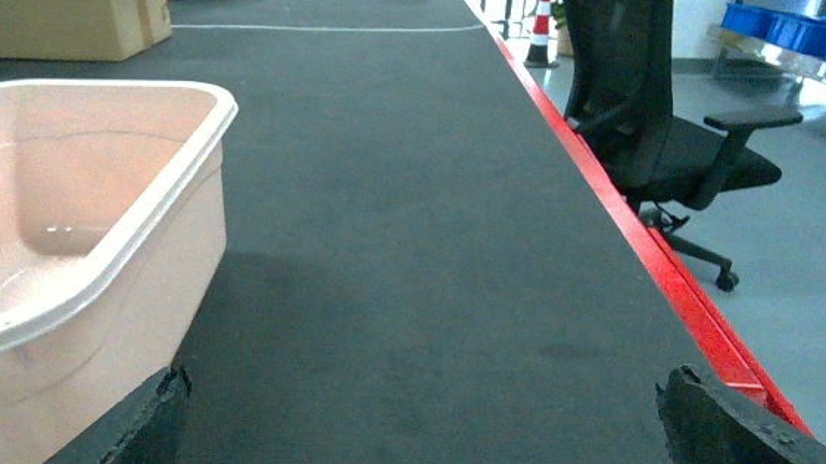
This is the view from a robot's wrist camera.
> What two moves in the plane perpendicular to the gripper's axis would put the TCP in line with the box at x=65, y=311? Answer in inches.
Left by 5.2 in / down by 2.8 in
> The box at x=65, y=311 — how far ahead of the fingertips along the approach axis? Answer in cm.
11.5 cm
